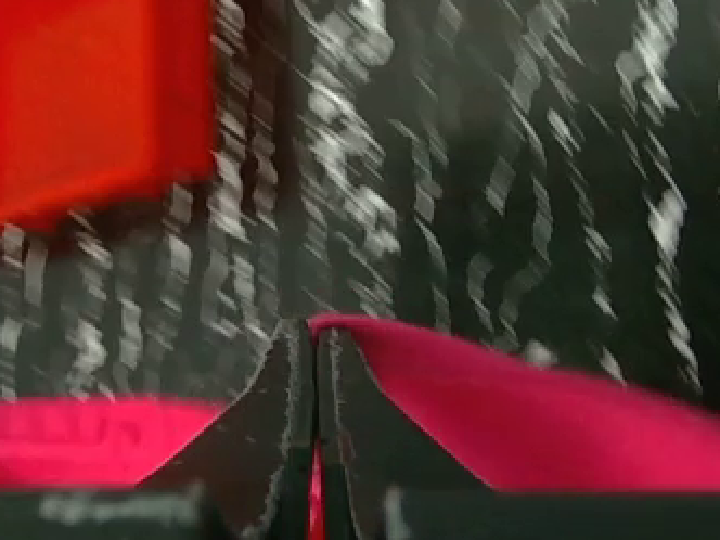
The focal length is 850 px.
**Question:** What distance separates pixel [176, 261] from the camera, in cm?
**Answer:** 66.9 cm

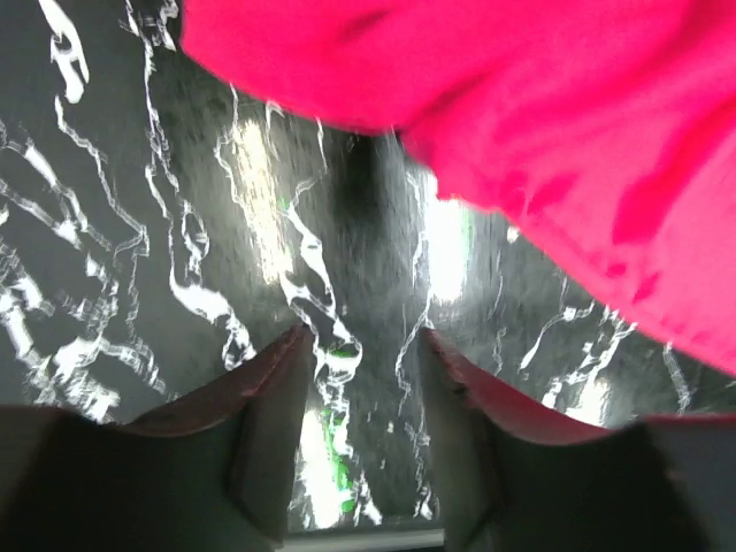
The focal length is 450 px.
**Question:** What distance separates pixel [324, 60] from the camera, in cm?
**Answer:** 18.1 cm

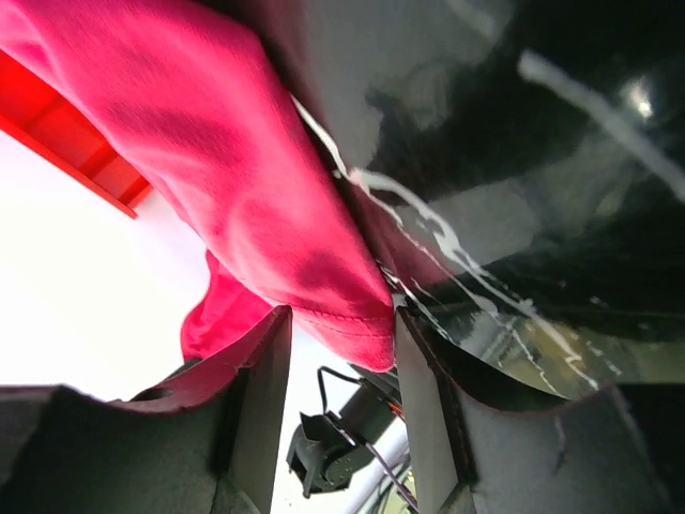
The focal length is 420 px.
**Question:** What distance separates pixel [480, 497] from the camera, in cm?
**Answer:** 6.4 cm

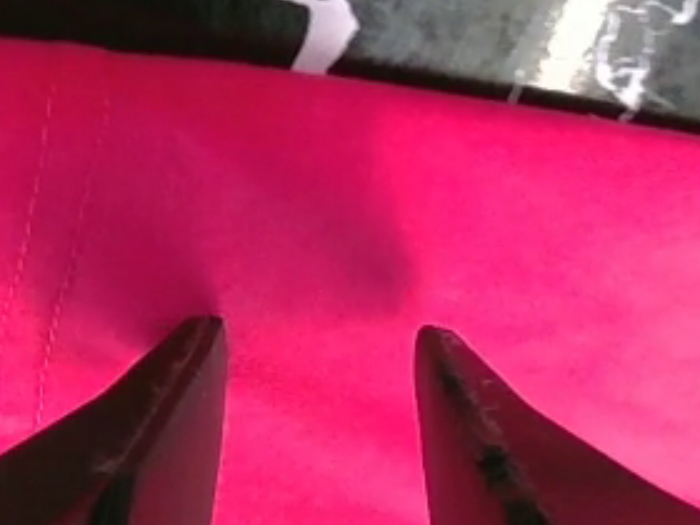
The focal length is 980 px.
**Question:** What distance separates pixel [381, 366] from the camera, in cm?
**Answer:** 16.5 cm

